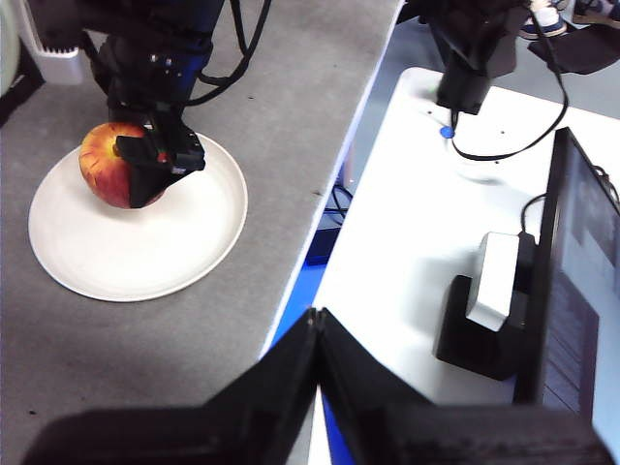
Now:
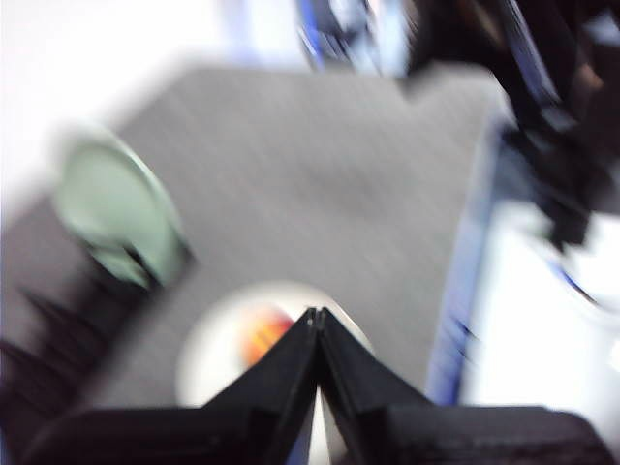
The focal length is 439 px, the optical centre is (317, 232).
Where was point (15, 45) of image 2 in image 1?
out of view
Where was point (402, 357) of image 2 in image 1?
[290, 211]
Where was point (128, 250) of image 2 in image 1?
out of view
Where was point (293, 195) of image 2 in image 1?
hidden
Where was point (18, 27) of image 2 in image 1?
out of view
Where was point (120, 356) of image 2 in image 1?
out of view
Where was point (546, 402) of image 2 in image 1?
[418, 253]
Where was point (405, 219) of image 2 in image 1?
[304, 72]
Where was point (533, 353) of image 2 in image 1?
[412, 210]
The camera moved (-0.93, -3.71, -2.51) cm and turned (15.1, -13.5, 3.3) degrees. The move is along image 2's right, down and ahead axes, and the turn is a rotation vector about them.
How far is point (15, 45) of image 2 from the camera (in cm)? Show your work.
Same point in image 1: out of view, so can't triangulate
Depth ~ 75.9 cm
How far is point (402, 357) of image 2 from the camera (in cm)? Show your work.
Same point in image 1: (290, 211)
Lens distortion: small
Corrected for the turn = (290, 211) rotated by (-15.1, 13.5, -3.3) degrees = (398, 328)
Shift in y = 328 - 357 = -29 px
Pixels from centre = 328 - 232 = 96 px
Depth = (focal length * move down - pixels from centre * move ahead) / shift = (439 * (-3.71) - 96 * (-2.51)) / (-29) = (-1628.69 - (-240.96)) / (-29) = -1387.73 / (-29) = 47.9 cm
